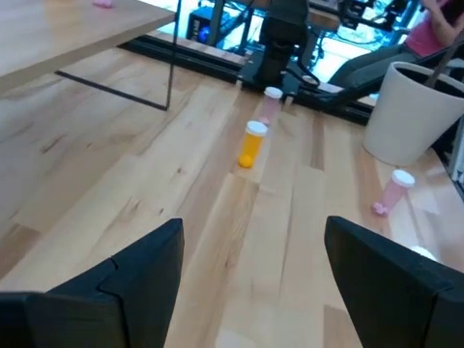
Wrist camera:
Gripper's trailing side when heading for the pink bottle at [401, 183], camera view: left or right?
Left.

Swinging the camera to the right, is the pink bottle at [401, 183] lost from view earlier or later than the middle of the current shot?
Later.

